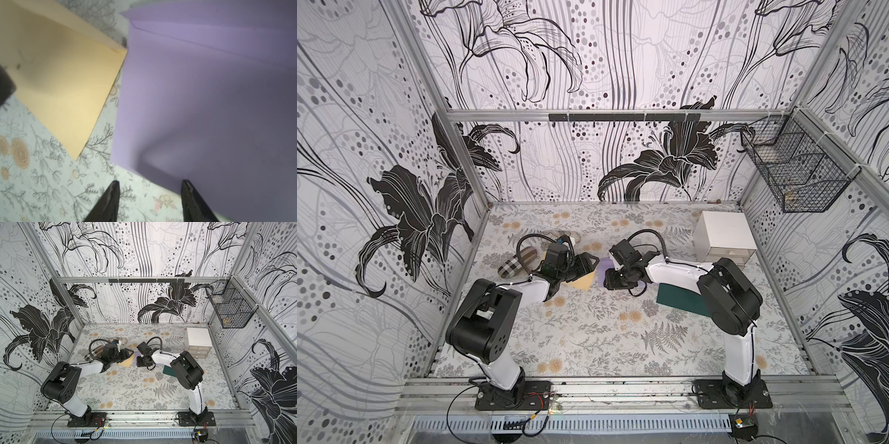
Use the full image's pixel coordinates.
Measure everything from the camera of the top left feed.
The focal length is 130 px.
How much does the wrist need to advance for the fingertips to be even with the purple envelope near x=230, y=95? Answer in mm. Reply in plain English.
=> The remaining forward travel before the fingers are even with the purple envelope near x=230, y=95 is 14 mm.
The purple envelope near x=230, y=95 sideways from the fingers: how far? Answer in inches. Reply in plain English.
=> The lateral shift required before the jaws line up with the purple envelope near x=230, y=95 is 1.9 in right.
